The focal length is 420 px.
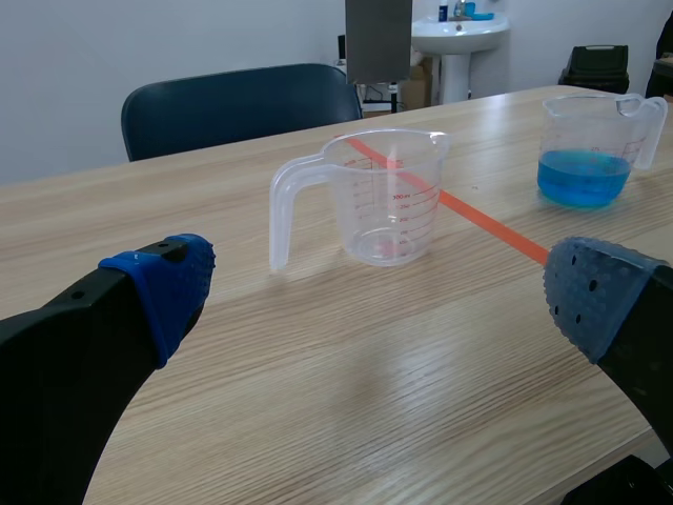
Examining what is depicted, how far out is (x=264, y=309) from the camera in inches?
11.50

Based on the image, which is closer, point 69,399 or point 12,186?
point 69,399

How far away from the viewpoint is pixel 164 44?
1.501 metres

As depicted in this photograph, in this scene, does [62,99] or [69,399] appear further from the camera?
[62,99]

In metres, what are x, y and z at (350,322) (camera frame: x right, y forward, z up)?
(0.007, 0.276, -0.042)

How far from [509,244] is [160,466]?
294mm

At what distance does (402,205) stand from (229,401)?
167 mm

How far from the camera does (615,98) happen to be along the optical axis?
394 millimetres

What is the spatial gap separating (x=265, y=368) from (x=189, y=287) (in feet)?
0.518

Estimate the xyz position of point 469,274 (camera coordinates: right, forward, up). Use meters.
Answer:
(0.098, 0.313, -0.011)

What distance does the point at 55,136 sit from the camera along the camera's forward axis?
147.8 centimetres

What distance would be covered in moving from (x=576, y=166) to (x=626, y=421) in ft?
0.811

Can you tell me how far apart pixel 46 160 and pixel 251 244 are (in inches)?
60.84

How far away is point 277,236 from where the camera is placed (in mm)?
311

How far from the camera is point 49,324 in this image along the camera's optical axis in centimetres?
6.3

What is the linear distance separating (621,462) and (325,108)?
2.408 ft

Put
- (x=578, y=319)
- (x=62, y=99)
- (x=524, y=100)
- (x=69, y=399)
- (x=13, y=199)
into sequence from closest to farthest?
(x=69, y=399)
(x=578, y=319)
(x=13, y=199)
(x=524, y=100)
(x=62, y=99)

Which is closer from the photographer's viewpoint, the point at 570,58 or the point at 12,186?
the point at 12,186

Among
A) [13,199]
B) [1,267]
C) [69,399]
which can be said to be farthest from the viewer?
[13,199]

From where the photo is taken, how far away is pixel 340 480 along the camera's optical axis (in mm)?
186

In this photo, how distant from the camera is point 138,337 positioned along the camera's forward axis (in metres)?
0.084

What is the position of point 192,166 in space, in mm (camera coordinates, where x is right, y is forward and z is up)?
(-201, 562, 127)

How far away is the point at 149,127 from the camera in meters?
0.686
